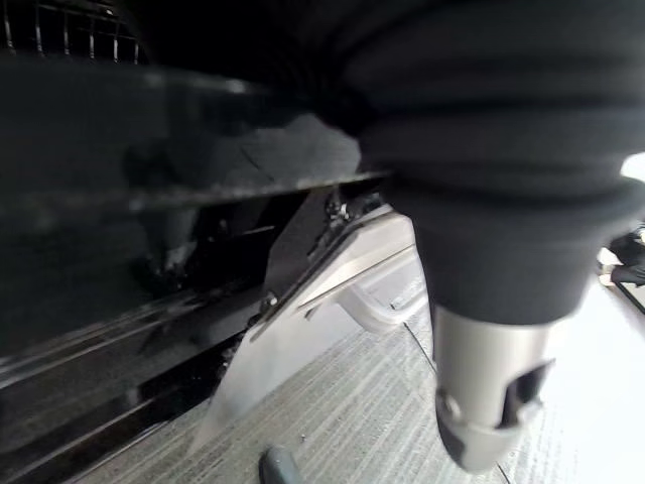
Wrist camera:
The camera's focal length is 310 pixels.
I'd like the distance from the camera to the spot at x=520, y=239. ~53 millimetres.
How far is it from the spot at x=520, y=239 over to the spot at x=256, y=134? ~53 millimetres.
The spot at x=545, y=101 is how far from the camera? ~50 millimetres.
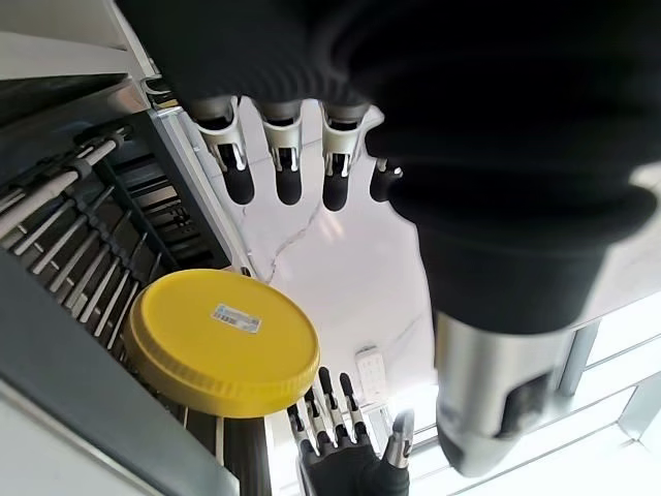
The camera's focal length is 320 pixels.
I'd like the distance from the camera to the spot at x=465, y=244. ~56 millimetres.
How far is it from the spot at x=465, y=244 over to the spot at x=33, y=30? ~481 millimetres.
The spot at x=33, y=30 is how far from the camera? ~319 millimetres.
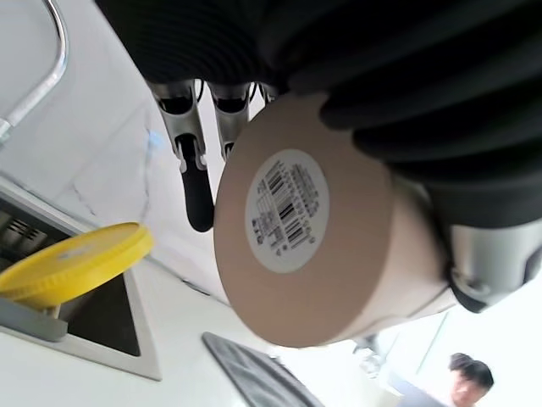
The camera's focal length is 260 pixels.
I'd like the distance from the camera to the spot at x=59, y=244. ~367 millimetres.
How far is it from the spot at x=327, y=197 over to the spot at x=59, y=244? ~428 millimetres.
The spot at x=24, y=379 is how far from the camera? ~157 millimetres.
